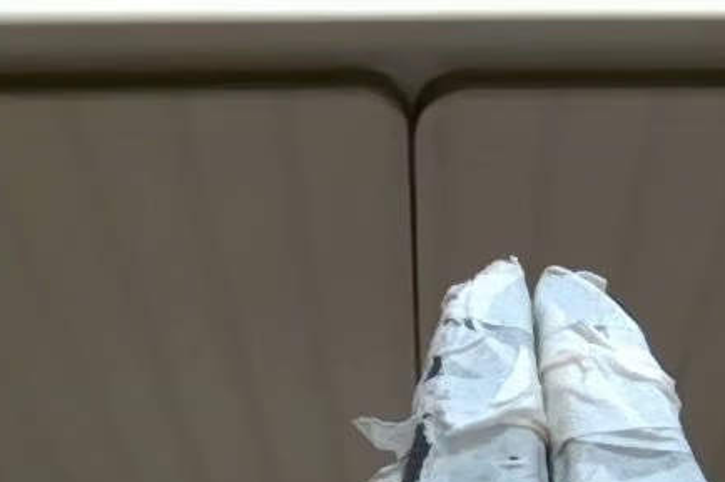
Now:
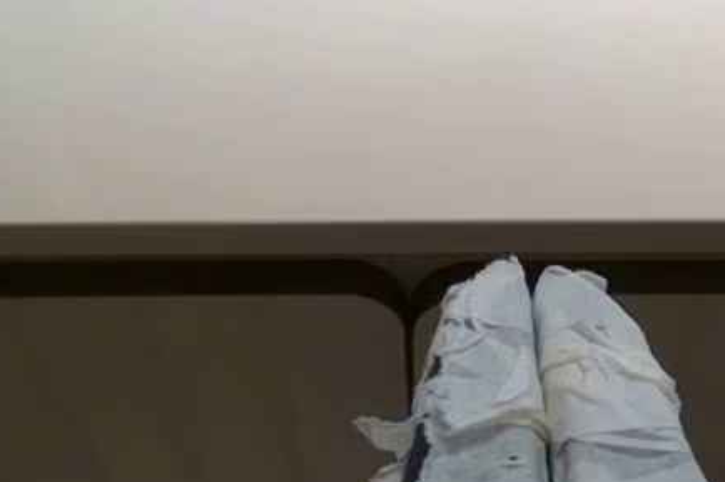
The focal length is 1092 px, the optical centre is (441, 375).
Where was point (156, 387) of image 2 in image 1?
[194, 194]
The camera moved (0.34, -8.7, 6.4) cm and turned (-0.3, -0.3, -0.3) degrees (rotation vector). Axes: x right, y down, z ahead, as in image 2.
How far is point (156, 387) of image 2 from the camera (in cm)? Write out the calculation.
Same point in image 1: (194, 194)
Lens distortion: small
Corrected for the turn = (194, 194) rotated by (0.3, 0.3, 0.3) degrees = (201, 187)
Shift in y = 187 - 387 = -200 px
Pixels from centre = 187 - 375 = -188 px
Depth = (focal length × move down - pixels from centre × move ahead) / shift = (1092 × (-8.7) - (-188) × 6.4) / (-200) = (-9500.4 - (-1203.2)) / (-200) = -8297.2 / (-200) = 41.5 cm
